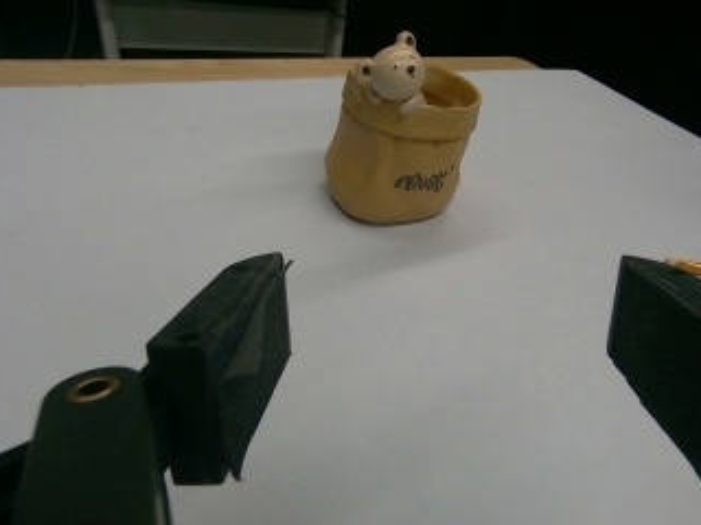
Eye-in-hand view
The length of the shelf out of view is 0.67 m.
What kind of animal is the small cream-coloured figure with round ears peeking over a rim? A bear
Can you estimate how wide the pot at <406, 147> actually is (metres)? The width of the pot at <406, 147> is 0.074 m.
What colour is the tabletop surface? White
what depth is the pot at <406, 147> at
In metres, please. The camera depth at the pot at <406, 147> is 0.258 m.
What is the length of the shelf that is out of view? The shelf is 0.67 m long.
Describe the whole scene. A sack-shaped tan container with a small bear figure at its rim stands on a white table. Two dark gripper jaws reach in from the left and right in the foreground. The background is mostly dark, with a pale framed object behind the table.
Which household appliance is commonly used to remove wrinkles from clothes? An iron
